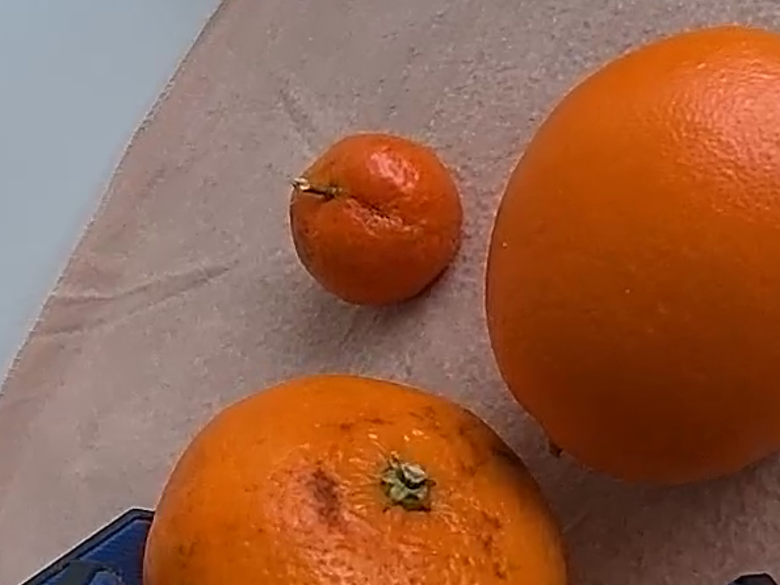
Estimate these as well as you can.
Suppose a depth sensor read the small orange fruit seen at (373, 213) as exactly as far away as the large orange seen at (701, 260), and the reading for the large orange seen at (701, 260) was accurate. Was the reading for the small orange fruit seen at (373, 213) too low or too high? too low
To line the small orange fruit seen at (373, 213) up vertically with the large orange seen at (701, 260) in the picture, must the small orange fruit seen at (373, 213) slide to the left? no
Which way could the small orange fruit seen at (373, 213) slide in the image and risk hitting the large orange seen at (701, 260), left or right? right
